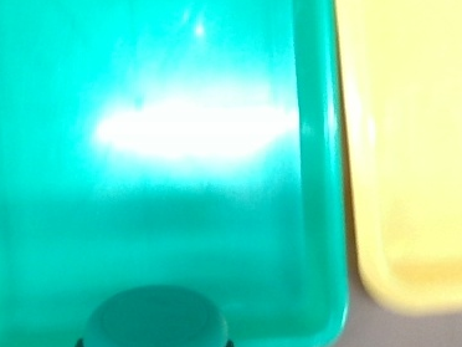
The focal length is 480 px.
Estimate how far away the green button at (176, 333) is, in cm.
12.9
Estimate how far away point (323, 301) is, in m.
0.313
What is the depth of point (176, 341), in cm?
12.2
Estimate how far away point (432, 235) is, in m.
0.325
